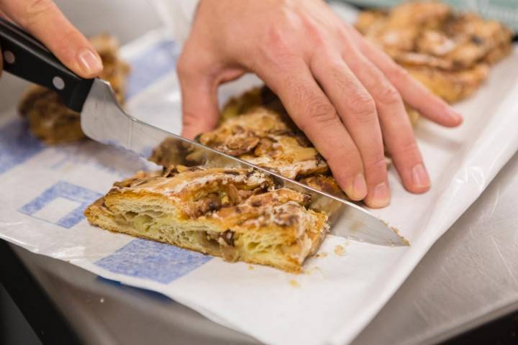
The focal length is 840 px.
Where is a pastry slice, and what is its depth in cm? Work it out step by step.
Pixel: (214, 215)
Edge pixels: (91, 205), (326, 231)
Apparent size = √((326 − 91)² + (231 − 205)²) = 236 px
Actual size ≈ 11.5 cm
Distance = focal length × actual size ÷ apparent size = 840 × 11.5 ÷ 236 = 40.9 cm
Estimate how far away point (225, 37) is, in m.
0.484
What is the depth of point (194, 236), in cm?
41.0
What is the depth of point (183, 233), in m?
0.412
